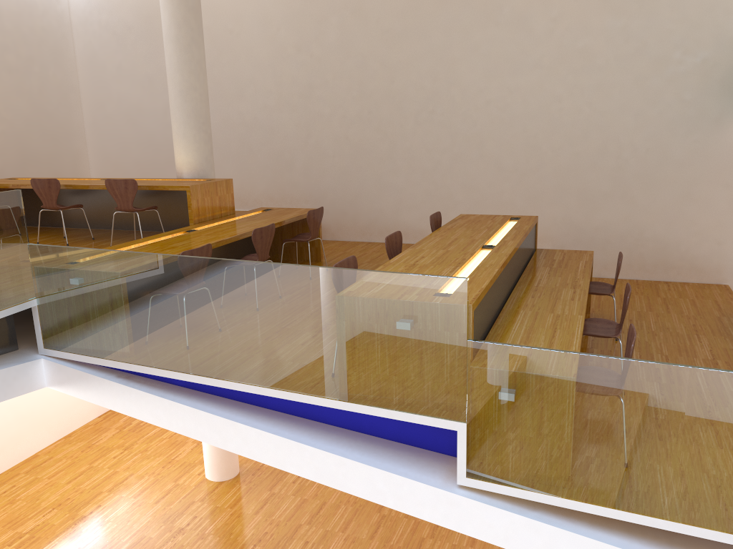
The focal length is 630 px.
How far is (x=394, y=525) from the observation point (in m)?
6.97

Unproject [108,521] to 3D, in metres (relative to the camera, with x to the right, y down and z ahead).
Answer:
(-3.02, 2.90, 7.44)

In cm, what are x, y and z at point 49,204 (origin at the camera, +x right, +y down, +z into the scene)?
(-328, -73, 657)

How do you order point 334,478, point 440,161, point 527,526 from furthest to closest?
point 440,161
point 334,478
point 527,526

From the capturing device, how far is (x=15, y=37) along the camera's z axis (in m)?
8.38

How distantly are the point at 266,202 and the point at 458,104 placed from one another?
2.95m

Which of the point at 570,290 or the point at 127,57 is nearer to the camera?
the point at 570,290

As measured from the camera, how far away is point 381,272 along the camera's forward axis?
130 inches

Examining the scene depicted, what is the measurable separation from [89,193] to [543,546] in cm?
645

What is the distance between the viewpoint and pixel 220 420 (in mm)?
3947

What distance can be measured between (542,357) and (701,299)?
14.0ft

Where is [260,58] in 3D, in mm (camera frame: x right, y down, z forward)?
(-1392, -2827, 8314)

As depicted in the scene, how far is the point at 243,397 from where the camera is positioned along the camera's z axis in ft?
13.5

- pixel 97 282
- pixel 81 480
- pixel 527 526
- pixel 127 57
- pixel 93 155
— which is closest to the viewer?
pixel 527 526

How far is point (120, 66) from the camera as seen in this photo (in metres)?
9.10

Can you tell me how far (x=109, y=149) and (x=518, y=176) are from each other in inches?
237

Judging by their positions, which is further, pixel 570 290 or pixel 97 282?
pixel 570 290

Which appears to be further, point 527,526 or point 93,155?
point 93,155

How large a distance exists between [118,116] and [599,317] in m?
7.25

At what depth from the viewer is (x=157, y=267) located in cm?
395

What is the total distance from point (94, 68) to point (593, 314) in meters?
7.70

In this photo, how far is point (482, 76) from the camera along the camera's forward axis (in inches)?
291

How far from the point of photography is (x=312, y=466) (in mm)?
3710
